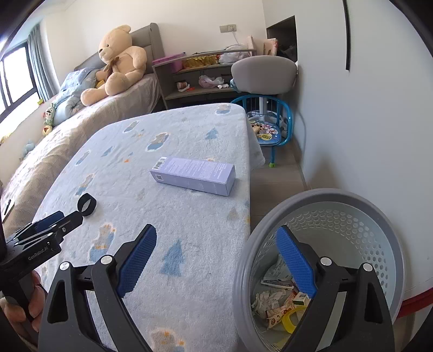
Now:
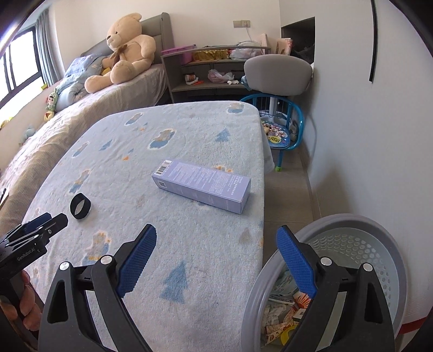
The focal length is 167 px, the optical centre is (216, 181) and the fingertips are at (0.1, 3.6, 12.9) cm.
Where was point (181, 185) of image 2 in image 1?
[175, 175]
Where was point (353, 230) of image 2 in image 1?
[337, 204]
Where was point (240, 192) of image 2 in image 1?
[225, 175]
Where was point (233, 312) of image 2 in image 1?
[225, 281]
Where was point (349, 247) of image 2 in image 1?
[337, 223]
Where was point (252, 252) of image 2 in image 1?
[239, 227]
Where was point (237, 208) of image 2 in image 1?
[224, 190]
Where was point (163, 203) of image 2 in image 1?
[161, 194]
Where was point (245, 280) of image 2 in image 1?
[234, 252]
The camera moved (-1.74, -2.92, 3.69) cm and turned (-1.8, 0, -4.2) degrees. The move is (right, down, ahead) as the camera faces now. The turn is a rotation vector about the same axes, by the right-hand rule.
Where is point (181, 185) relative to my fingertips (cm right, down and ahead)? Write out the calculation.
Match in image 1: (175, 175)
Lens distortion: small
Without the rotation = (175, 175) rotated by (1.8, 0, 4.2) degrees = (176, 167)
Parallax in y = 167 − 185 = -18 px
Pixels from centre = 167 − 181 = -14 px
Depth = (focal length × move down − pixels from centre × move ahead) ÷ parallax = (167 × (-2.92) − (-14) × 3.69) ÷ (-18) = (-487.64 − (-51.66)) ÷ (-18) = -435.98 ÷ (-18) = 24.2 cm
Right of the camera = (x − centre x) × depth ÷ focal length = (181 − 216) × 24.2 ÷ 167 = -5.1 cm
Down from the camera = (y − centre y) × depth ÷ focal length = (185 − 181) × 24.2 ÷ 167 = 0.6 cm
From the fingertips = (right, down, depth) − fingertips = (-5.1, 0.6, 24.2) − (0.1, 3.6, 12.9) = (-5.2, -3.0, 11.3) cm
If I closed now, would that point be between the fingertips? no
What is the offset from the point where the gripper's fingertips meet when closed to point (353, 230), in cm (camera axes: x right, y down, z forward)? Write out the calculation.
Match in image 1: (337, 204)
Lens distortion: too large to triangulate
Depth ≈ 17.6 cm
Right of the camera ≈ 20.3 cm
Down from the camera ≈ 7.3 cm
From the fingertips = (right, down, depth) − fingertips = (20.3, 7.3, 17.6) − (0.1, 3.6, 12.9) = (20.2, 3.7, 4.7) cm
If I closed now, would that point be between the fingertips? no
